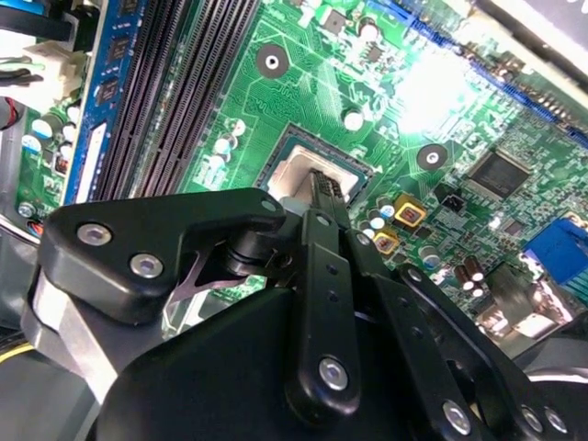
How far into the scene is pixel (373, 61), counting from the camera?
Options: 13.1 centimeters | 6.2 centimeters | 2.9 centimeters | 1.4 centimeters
13.1 centimeters
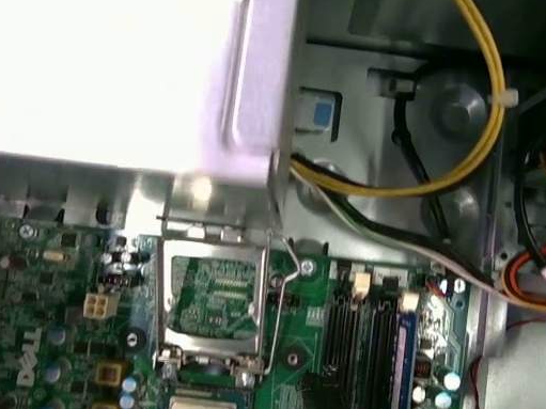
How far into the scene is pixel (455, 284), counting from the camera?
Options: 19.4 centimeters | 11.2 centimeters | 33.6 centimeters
19.4 centimeters
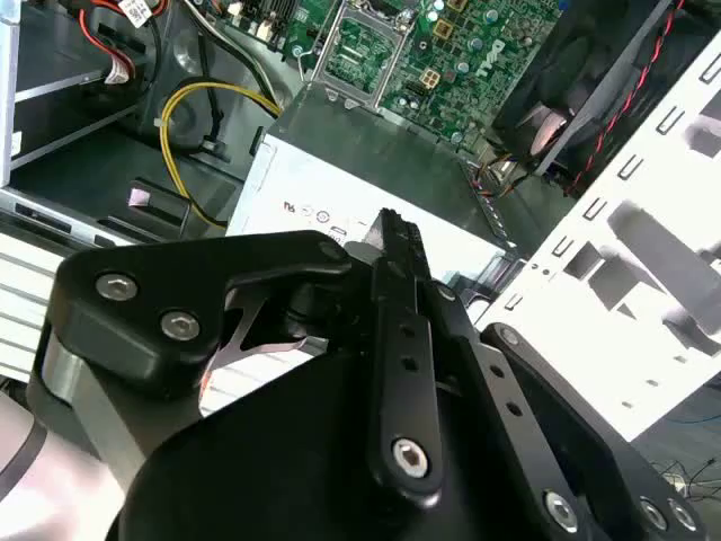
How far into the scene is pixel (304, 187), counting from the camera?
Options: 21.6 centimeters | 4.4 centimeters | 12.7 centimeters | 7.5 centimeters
21.6 centimeters
